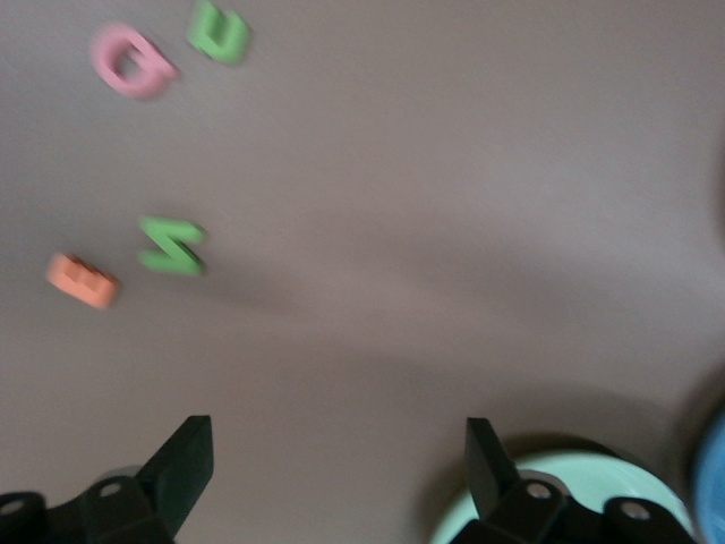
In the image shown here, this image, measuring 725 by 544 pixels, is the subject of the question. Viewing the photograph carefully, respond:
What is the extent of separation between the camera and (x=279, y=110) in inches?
9.87

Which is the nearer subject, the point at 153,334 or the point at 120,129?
the point at 120,129

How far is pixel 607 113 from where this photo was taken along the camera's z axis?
26.4cm

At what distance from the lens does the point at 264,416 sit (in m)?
0.30

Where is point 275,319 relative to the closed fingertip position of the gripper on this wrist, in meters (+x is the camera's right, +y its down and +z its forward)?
(-0.048, -0.035, 0.120)

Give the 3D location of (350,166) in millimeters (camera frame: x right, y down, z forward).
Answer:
(-9, -66, 262)

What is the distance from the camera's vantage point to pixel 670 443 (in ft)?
1.09

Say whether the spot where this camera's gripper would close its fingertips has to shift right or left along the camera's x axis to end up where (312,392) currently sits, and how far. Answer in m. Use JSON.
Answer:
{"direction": "left", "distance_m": 0.026}

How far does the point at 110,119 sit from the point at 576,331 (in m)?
0.32

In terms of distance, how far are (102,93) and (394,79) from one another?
0.16 metres

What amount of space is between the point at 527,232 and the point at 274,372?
18.9cm

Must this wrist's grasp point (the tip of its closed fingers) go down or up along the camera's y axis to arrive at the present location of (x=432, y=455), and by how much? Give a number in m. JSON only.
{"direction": "down", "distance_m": 0.068}

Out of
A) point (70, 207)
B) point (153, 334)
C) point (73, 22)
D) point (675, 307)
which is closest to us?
point (73, 22)

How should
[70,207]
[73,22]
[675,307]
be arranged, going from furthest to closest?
[675,307], [70,207], [73,22]

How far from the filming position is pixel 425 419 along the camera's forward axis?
1.022ft

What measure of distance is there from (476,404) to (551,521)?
0.22m

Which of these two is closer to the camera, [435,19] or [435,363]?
[435,19]

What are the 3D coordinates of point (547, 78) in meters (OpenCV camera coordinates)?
(0.107, -0.116, 0.256)

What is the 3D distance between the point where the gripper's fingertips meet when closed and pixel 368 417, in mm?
148

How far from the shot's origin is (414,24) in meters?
0.24

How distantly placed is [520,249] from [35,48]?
300 millimetres

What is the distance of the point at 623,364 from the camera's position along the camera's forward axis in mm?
311

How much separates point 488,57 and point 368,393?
22.4 cm

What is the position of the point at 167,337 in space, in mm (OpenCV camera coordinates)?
(-128, 39, 282)

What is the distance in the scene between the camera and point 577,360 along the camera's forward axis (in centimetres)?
30.8

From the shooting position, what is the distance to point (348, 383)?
30.0 cm

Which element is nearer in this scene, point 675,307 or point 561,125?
point 561,125
